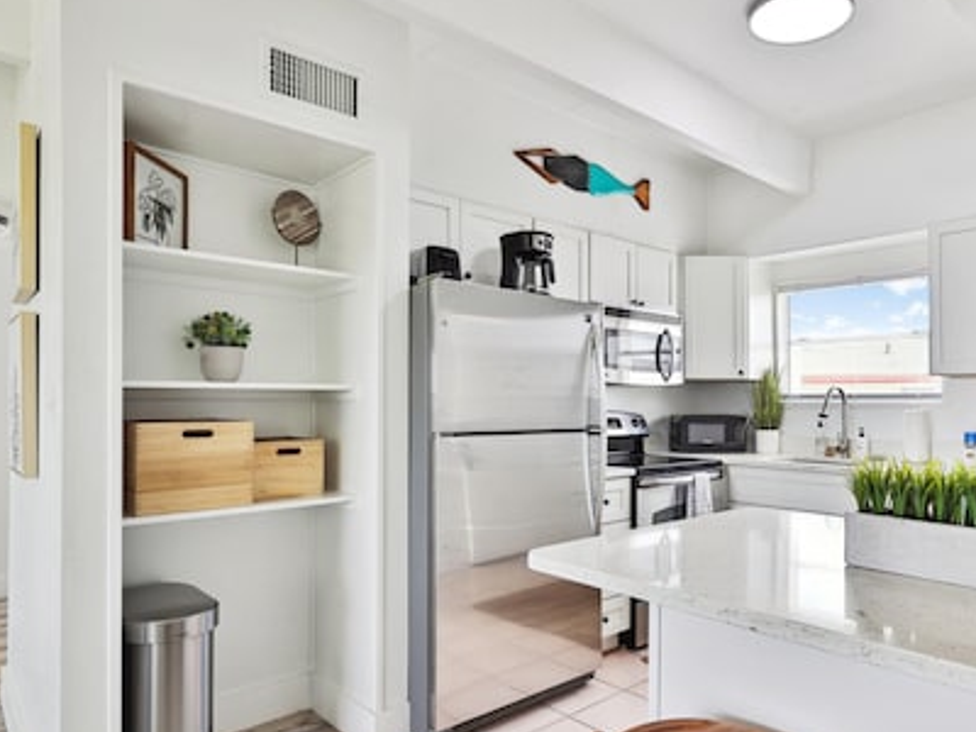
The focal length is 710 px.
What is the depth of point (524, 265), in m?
3.33
